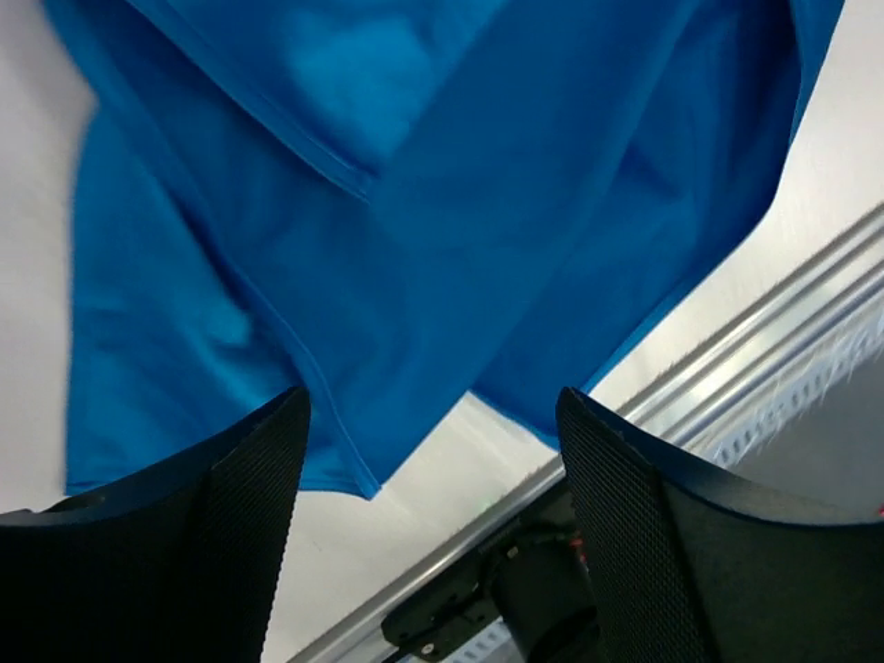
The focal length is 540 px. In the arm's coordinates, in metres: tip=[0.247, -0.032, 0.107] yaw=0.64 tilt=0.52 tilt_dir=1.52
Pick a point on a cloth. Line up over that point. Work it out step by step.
Cloth: at (388, 206)
Going straight down, the gripper lands at: (355, 279)
Offset right in the picture ≈ 0.016 m
Offset up in the picture ≈ 0.029 m
Picture right, in the arm's axes = (cos(yaw), sin(yaw)) = (cos(0.64), sin(0.64)) = (0.802, 0.597)
Picture up, in the arm's axes = (-sin(yaw), cos(yaw)) = (-0.597, 0.802)
Move = offset right · picture right + offset up · picture up = 0.016 · (0.802, 0.597) + 0.029 · (-0.597, 0.802) = (-0.004, 0.033) m
New position = tip + move = (0.247, -0.032) + (-0.004, 0.033) = (0.243, 0.001) m
Length of the move = √((-0.004)² + 0.033²) = 0.033 m
Lined up already (within 0.02 m)? 0.033 ≥ 0.02, so no
